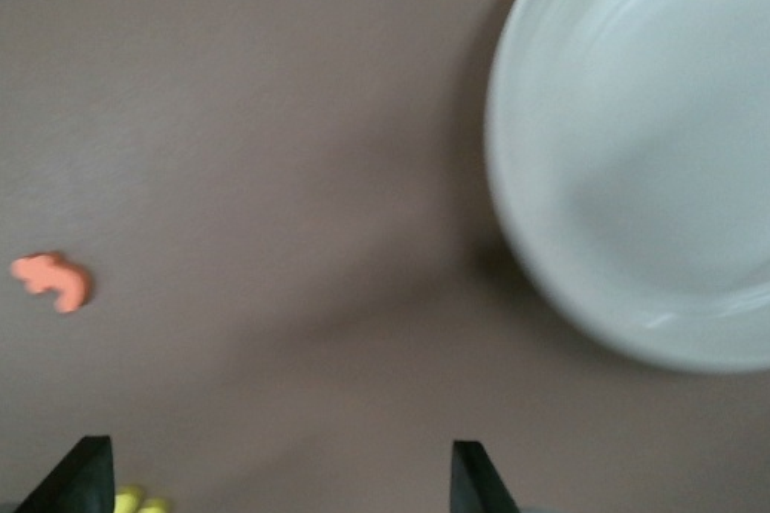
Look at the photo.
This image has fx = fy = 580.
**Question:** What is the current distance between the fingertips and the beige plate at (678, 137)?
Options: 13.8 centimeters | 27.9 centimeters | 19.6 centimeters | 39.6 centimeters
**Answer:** 19.6 centimeters

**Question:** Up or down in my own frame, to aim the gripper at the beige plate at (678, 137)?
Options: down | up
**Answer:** up

